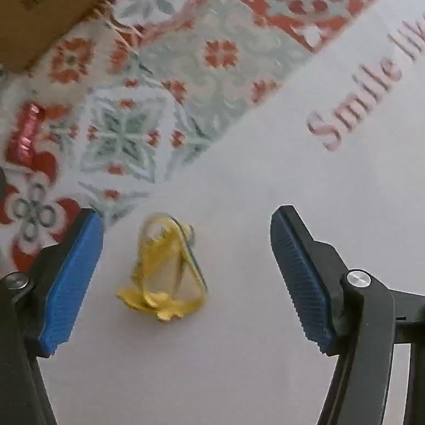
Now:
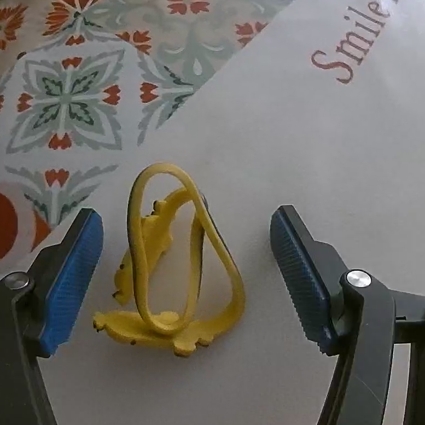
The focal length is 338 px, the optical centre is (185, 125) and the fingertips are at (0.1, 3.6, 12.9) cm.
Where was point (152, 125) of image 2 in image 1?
[177, 167]
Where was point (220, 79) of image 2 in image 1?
[230, 137]
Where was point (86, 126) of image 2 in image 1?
[133, 160]
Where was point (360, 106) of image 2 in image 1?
[338, 174]
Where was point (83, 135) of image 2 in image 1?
[131, 167]
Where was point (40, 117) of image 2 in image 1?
[103, 147]
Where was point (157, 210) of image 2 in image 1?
[164, 235]
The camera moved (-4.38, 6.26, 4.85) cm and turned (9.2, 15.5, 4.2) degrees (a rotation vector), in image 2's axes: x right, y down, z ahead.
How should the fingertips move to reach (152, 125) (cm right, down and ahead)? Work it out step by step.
Match in image 1: (177, 167)
Lens distortion: small
Without the rotation = (177, 167) rotated by (-9.2, -15.5, -4.2) degrees = (86, 231)
Parallax in y = 231 − 125 = 106 px
Pixels from centre = 231 − 125 = 106 px
Depth = (focal length × move down − pixels from centre × move ahead) ÷ parallax = (338 × 6.26 − 106 × 4.85) ÷ 106 = (2115.88 − 514.1) ÷ 106 = 1601.78 ÷ 106 = 15.1 cm
Right of the camera = (x − centre x) × depth ÷ focal length = (152 − 185) × 15.1 ÷ 338 = -1.5 cm
Down from the camera = (y − centre y) × depth ÷ focal length = (125 − 125) × 15.1 ÷ 338 = 0.0 cm
Offset = (right, down, depth) − fingertips = (-1.5, 0.0, 15.1) − (0.1, 3.6, 12.9) = (-1.6, -3.6, 2.2) cm
Between the fingers? no
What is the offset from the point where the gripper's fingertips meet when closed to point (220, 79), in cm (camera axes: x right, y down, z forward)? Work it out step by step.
Match in image 1: (230, 137)
Lens distortion: small
Without the rotation = (230, 137) rotated by (-9.2, -15.5, -4.2) degrees = (141, 192)
Parallax in y = 192 − 79 = 113 px
Pixels from centre = 192 − 125 = 67 px
Depth = (focal length × move down − pixels from centre × move ahead) ÷ parallax = (338 × 6.26 − 67 × 4.85) ÷ 113 = (2115.88 − 324.95) ÷ 113 = 1790.93 ÷ 113 = 15.8 cm
Right of the camera = (x − centre x) × depth ÷ focal length = (220 − 185) × 15.8 ÷ 338 = 1.6 cm
Down from the camera = (y − centre y) × depth ÷ focal length = (79 − 125) × 15.8 ÷ 338 = -2.2 cm
Offset = (right, down, depth) − fingertips = (1.6, -2.2, 15.8) − (0.1, 3.6, 12.9) = (1.5, -5.8, 2.9) cm
Between the fingers? no
